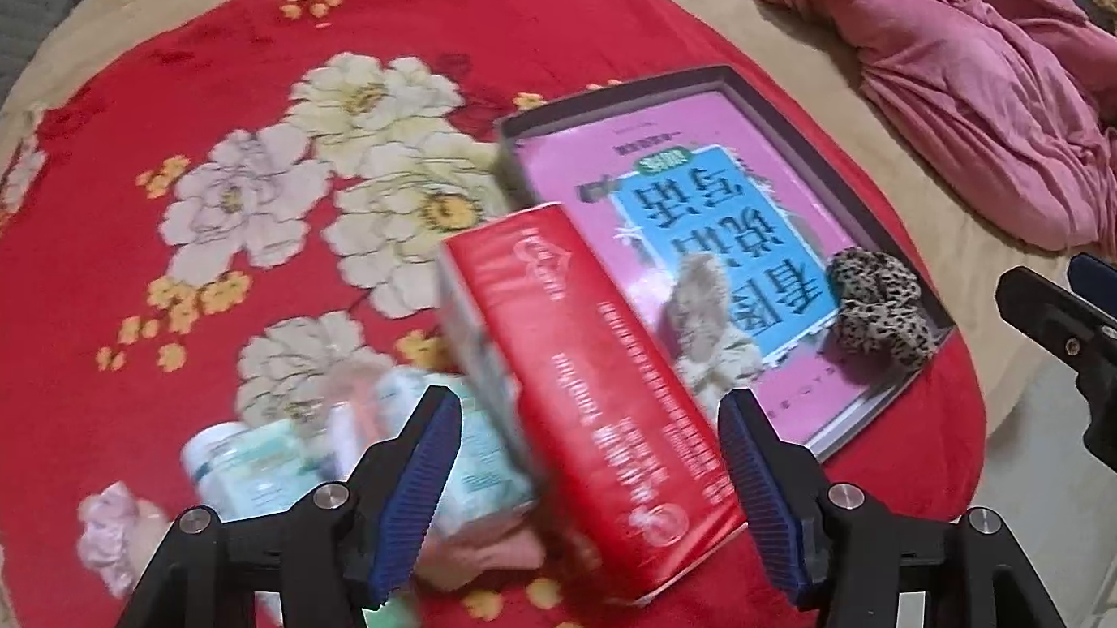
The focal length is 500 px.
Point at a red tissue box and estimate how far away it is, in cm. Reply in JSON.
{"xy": [592, 404], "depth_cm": 19.6}
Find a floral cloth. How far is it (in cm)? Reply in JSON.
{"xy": [236, 213], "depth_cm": 31.5}
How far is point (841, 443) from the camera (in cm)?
25.2
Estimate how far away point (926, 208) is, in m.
0.415
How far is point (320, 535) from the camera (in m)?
0.064
